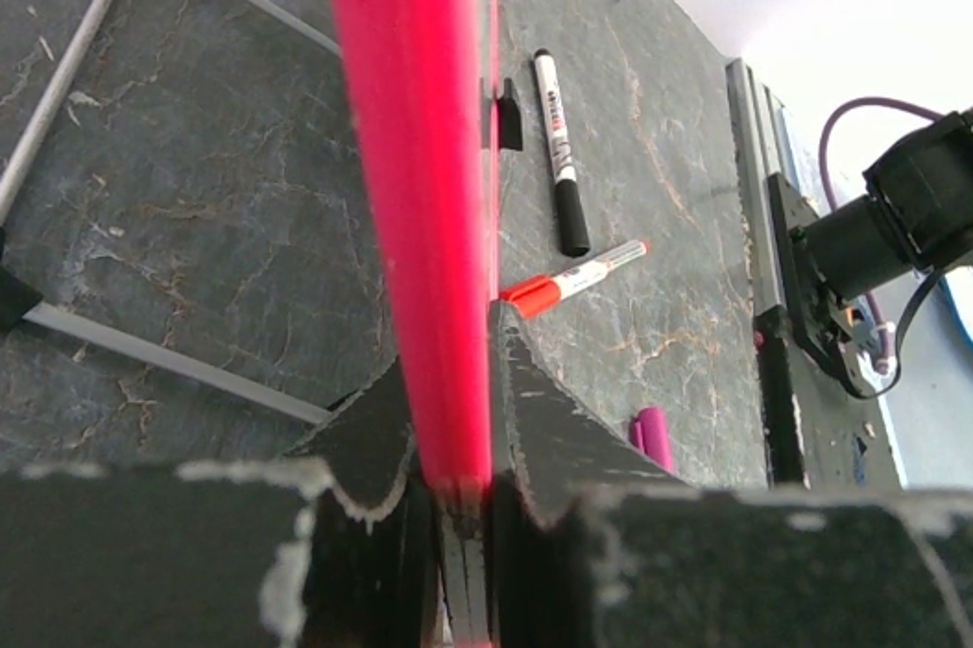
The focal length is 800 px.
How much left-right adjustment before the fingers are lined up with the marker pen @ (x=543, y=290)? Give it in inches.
Something like 1.1 inches right.

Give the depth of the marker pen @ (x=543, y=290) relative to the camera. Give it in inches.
About 12.7 inches.

